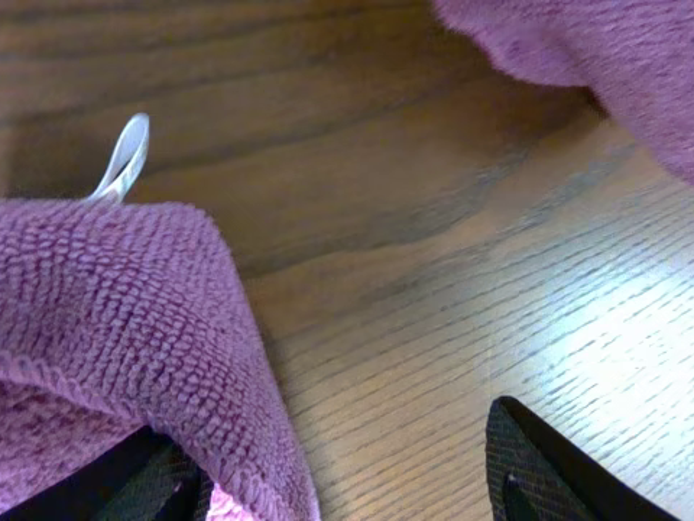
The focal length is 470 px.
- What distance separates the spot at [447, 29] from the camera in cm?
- 13.8 cm
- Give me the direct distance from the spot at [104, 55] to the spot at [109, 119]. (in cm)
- 1.4 cm
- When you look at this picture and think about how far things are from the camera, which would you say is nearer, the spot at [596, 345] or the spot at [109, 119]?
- The spot at [109, 119]
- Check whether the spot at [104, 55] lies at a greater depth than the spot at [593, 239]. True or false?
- False
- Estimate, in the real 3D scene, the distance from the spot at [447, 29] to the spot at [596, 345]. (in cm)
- 12.2 cm
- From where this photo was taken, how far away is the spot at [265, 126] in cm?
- 11.8 cm
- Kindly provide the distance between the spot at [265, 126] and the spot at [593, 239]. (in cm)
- 12.3 cm
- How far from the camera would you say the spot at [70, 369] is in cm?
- 8.0 cm
